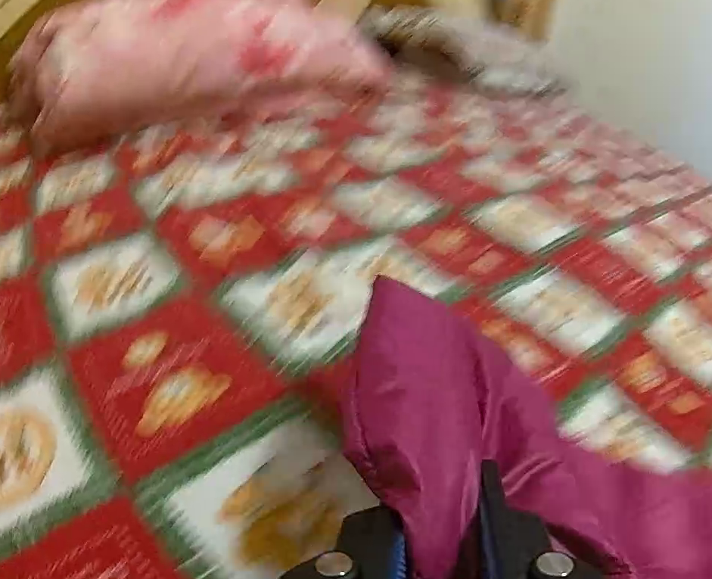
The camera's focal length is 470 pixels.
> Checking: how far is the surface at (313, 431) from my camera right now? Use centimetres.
Roughly 22 centimetres.
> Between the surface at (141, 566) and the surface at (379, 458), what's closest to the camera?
The surface at (379, 458).
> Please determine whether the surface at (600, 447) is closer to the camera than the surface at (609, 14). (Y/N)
Y.
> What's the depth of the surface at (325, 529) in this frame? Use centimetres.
Roughly 17 centimetres.
